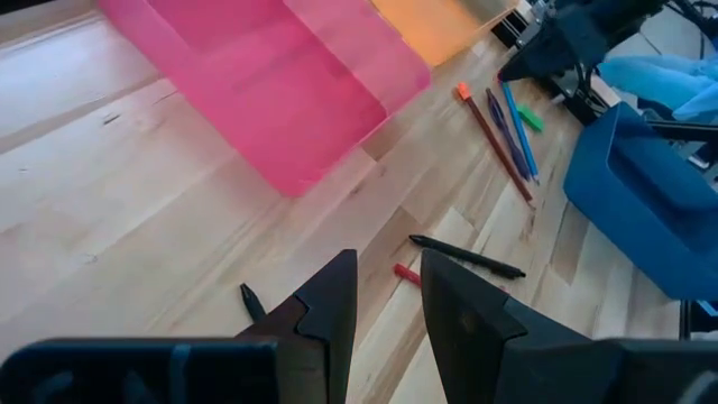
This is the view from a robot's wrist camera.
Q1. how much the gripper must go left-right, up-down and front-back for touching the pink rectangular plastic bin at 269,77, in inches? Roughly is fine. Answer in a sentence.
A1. Go 4 inches to the left, 2 inches up and 10 inches forward.

